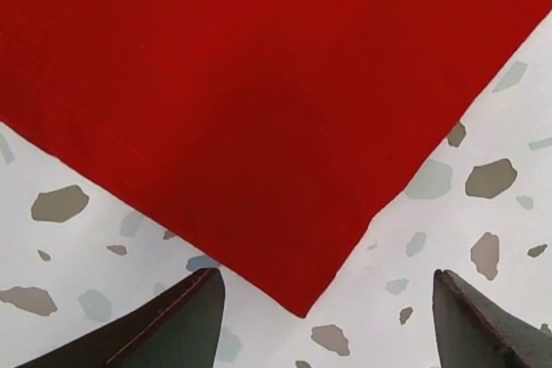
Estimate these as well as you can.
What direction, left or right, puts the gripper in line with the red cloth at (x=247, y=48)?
Left.
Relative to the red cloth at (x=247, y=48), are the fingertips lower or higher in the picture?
Lower.
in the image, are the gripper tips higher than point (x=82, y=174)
No.
